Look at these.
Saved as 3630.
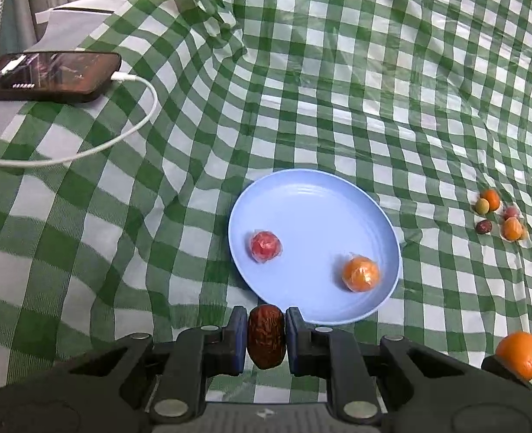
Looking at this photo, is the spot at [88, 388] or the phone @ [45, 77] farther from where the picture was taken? the phone @ [45, 77]
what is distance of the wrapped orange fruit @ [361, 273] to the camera 321 mm
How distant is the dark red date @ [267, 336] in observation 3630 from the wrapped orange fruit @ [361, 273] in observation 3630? 219 mm
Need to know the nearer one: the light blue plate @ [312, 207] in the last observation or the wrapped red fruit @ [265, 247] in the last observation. the wrapped red fruit
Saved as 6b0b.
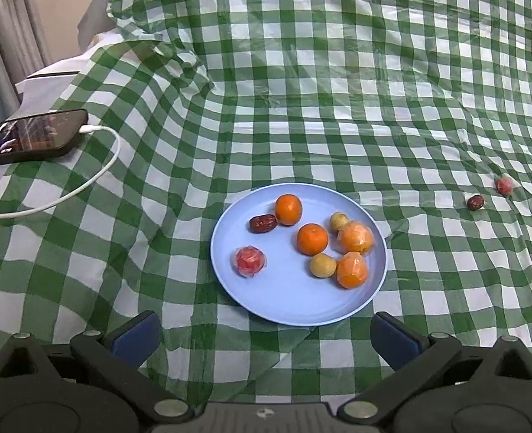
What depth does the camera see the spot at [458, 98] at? 569 mm
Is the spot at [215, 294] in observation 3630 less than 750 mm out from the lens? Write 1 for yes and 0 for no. 1
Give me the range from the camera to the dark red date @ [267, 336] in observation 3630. 125 mm
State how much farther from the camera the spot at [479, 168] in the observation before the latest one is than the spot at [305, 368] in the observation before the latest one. 417 mm
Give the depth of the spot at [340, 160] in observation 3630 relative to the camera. 460 mm
